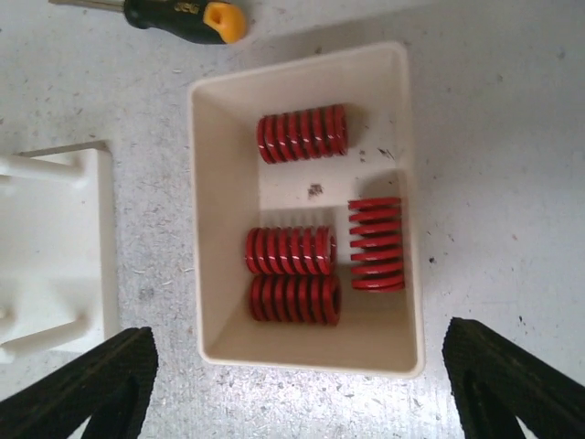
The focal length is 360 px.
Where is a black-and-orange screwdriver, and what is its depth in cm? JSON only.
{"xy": [199, 22], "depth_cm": 23.0}
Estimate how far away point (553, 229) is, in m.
0.192
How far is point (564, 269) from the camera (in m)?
0.190
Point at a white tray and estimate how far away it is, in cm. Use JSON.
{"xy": [242, 192], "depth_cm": 22.1}
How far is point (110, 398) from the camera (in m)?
0.075
